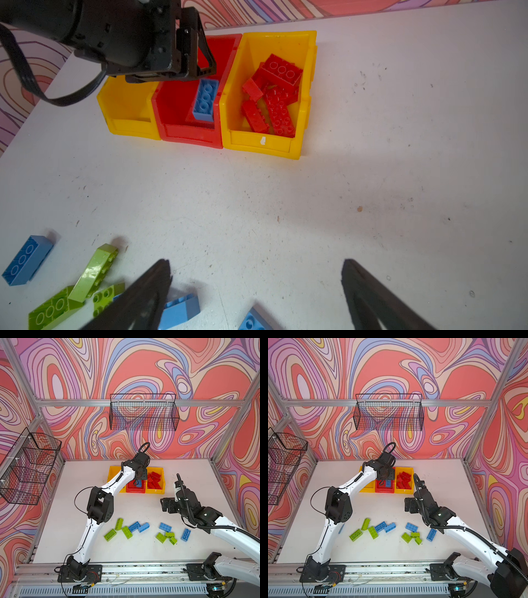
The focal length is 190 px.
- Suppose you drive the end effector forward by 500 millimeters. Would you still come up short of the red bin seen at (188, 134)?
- no
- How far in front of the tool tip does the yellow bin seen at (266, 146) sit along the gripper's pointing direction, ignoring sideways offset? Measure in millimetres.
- 192 millimeters
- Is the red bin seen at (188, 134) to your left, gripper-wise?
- yes
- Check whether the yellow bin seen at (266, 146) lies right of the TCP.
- yes
